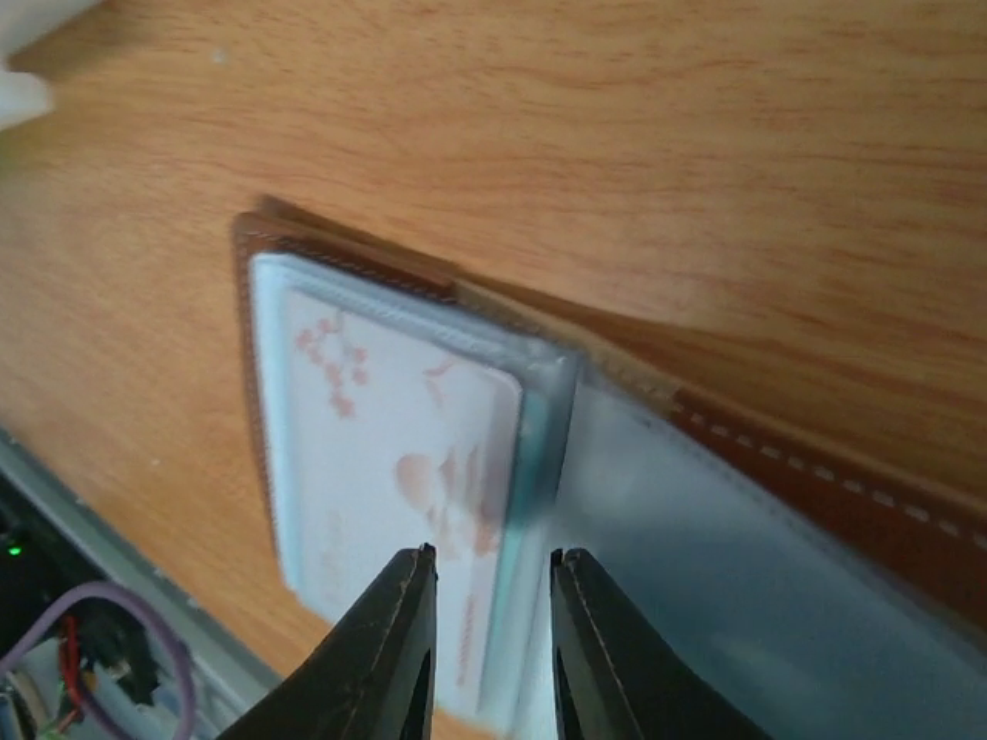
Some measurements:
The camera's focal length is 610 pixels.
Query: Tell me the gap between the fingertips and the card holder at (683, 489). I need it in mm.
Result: It's 33 millimeters.
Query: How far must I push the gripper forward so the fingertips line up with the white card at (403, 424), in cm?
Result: About 2.2 centimeters along the axis.
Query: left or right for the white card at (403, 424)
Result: From what I can see, left.
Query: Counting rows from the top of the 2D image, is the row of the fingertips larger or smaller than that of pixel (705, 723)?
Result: The row number is smaller for the fingertips.
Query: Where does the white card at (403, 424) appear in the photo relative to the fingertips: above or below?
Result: In the photo, the white card at (403, 424) is above the fingertips.
